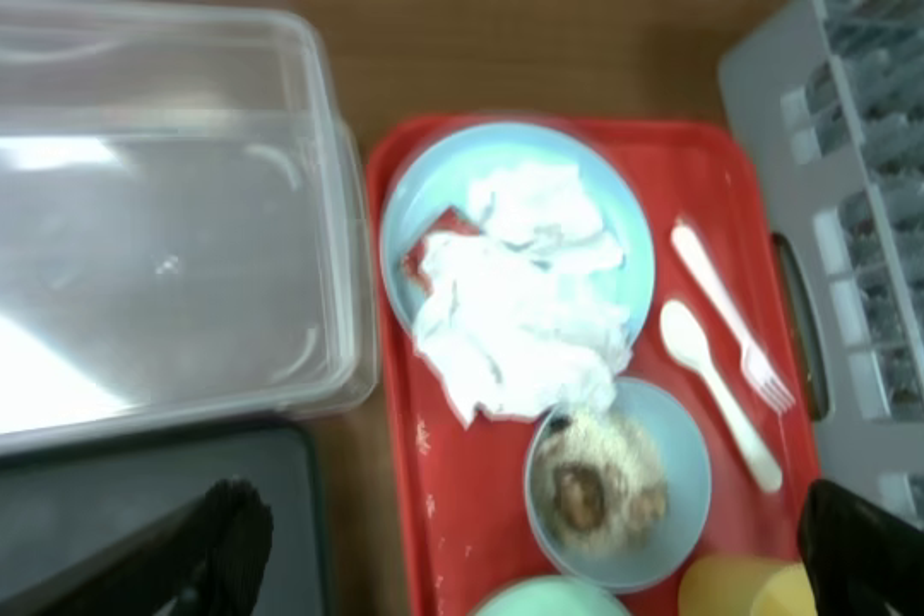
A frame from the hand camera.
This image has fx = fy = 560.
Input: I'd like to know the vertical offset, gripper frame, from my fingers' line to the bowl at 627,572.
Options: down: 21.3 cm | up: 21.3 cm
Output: down: 21.3 cm
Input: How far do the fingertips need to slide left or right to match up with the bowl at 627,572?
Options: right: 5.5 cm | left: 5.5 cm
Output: right: 5.5 cm
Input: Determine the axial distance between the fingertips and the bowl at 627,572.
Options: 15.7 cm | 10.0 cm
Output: 15.7 cm
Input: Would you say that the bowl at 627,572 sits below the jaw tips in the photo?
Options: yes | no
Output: yes
